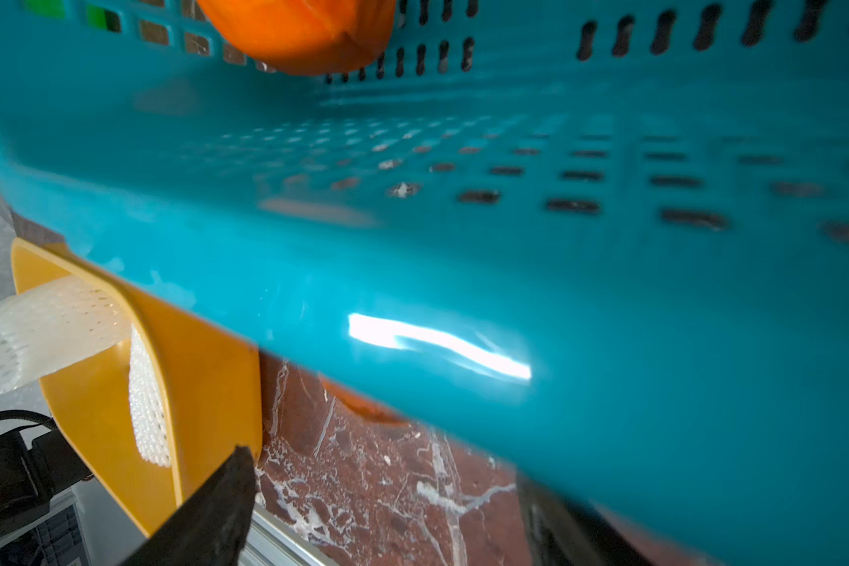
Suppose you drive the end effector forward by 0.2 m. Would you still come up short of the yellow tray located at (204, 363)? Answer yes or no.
No
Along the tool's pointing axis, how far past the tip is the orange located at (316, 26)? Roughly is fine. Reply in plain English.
0.04 m forward.
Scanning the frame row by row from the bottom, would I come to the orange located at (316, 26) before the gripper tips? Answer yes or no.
No.
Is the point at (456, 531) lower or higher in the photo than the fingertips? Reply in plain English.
The point at (456, 531) is lower in the photo.
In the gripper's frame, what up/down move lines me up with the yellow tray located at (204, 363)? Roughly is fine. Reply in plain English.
The gripper should go 0.03 m down.
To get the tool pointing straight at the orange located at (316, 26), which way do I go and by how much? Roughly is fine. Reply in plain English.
Roughly 0.02 m left and 0.10 m up.
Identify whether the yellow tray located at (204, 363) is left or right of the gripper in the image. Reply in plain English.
From what I can see, left.
